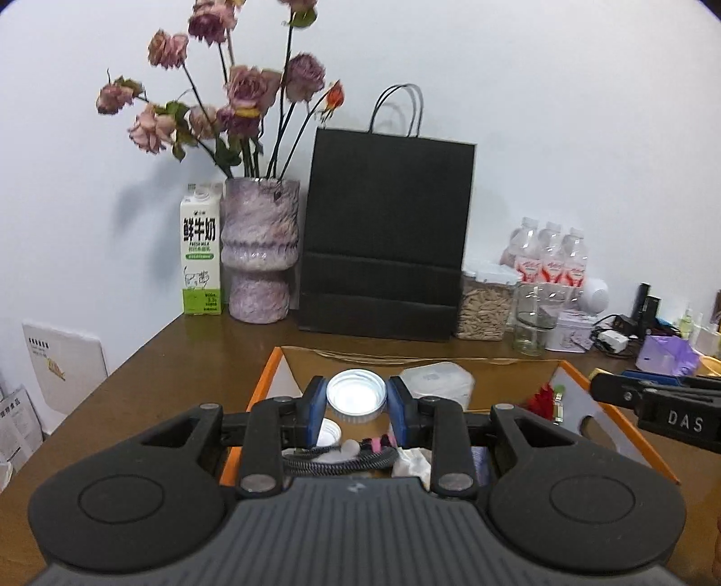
Query: What's the camera's distance to point (x=292, y=187)? (in centimetres)
Result: 52
Query: Give me the depth of point (x=439, y=225). (in centimetres)
Result: 51
Query: Estimate depth: point (x=154, y=116). (in centimetres)
Result: 36
Query: I want to know how far point (x=284, y=91) is from the camera. (in centimetres)
Result: 40
Query: Say the depth of point (x=203, y=120). (in centimetres)
Result: 46
Query: How far away from the viewer does point (x=463, y=61) sit? (in centimetres)
Result: 51
